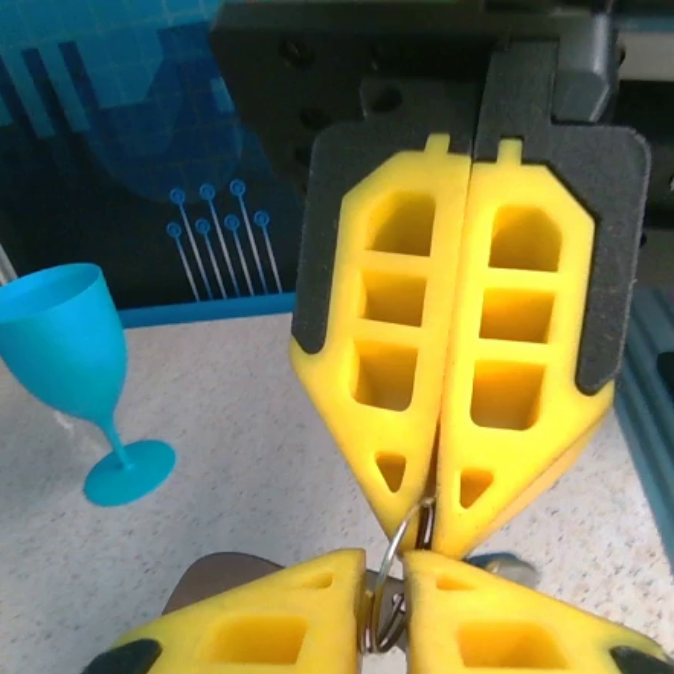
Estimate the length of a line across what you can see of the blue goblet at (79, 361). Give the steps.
Actual span ≈ 18.1 cm
Endpoints: (25, 276), (158, 485)
Span in the image = √((158 − 25)² + (485 − 276)²) = 248 px
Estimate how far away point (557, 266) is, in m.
0.090
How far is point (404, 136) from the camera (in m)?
0.094
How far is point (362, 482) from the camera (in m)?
0.092
